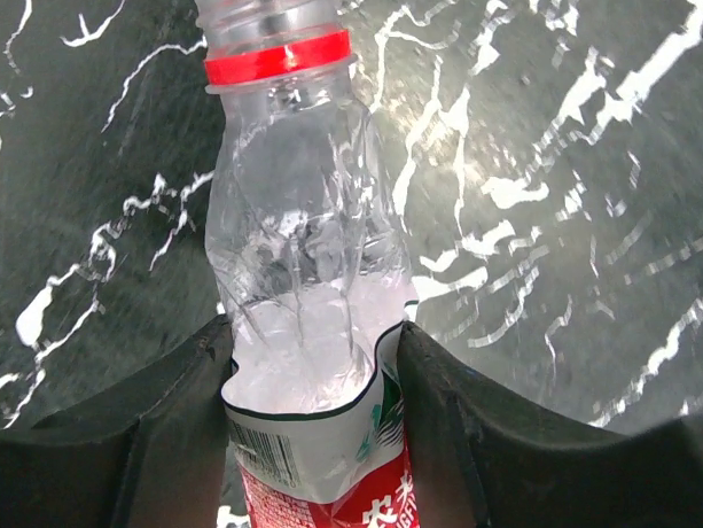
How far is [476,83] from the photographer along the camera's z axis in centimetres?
16.4

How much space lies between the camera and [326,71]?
10.7 cm

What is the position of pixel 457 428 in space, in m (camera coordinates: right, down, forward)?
(0.018, 0.028, 0.085)

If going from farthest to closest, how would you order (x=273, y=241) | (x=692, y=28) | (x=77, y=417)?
(x=692, y=28) > (x=273, y=241) > (x=77, y=417)

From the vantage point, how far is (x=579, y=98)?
0.560 feet

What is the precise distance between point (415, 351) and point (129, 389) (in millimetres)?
64

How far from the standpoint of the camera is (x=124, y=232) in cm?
16.6

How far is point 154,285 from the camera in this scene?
175 millimetres

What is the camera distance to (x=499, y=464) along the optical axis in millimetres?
65

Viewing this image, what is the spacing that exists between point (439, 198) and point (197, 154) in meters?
0.084

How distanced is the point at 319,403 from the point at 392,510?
42mm

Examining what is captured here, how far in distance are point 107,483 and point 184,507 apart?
3.7cm

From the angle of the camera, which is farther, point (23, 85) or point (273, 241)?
point (23, 85)

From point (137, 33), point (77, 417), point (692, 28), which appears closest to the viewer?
point (77, 417)

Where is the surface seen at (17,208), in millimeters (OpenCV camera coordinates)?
(-110, -18, 157)

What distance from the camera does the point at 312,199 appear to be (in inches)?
4.44

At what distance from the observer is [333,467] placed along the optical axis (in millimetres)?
118

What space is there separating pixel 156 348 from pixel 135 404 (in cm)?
11.3

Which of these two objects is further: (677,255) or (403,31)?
(677,255)

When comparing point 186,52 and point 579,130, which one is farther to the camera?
point 579,130

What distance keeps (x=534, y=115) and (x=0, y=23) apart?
167 mm

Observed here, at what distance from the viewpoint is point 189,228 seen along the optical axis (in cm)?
16.9

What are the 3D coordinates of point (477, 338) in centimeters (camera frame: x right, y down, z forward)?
(5.1, 3.0, 20.6)
